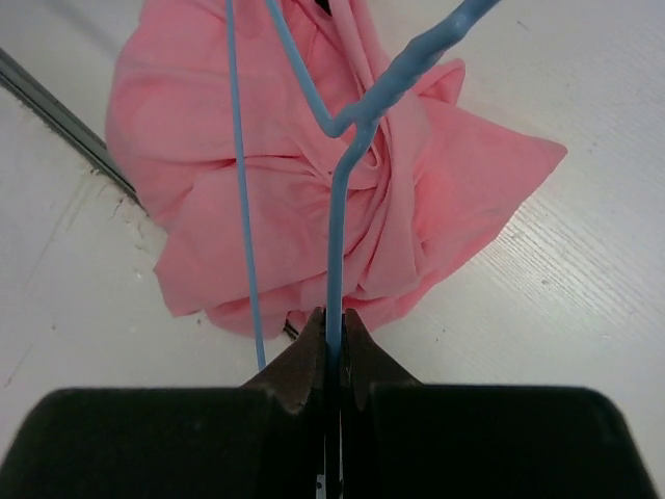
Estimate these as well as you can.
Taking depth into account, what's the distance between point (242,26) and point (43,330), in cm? Best guess: 33.0 cm.
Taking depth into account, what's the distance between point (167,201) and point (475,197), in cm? Best guess: 22.8 cm.
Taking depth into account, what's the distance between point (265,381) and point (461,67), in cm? Best guess: 25.9 cm.
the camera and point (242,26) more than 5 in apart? yes
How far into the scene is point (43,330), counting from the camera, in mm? Somewhere near 385 mm.
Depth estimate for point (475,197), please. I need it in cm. The camera is 26.2 cm from point (475,197).
